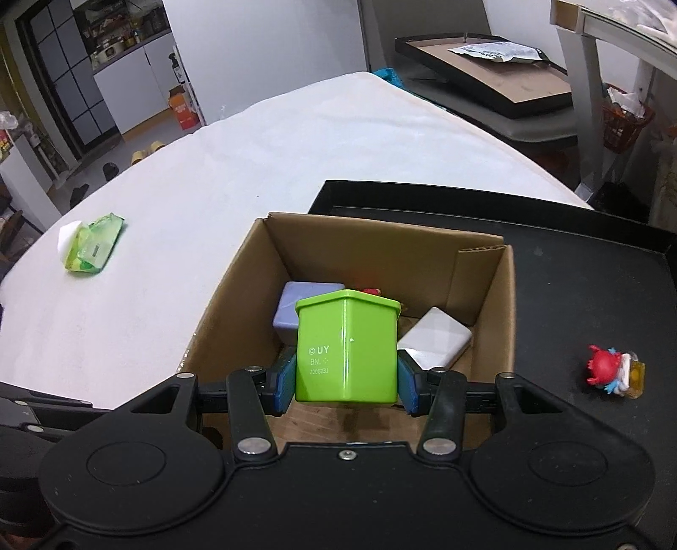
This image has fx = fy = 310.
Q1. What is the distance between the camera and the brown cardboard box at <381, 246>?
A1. About 0.184m

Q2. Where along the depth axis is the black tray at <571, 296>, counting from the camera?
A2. About 0.226m

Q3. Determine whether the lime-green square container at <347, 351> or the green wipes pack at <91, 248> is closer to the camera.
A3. The lime-green square container

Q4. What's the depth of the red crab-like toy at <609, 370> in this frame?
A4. About 0.164m

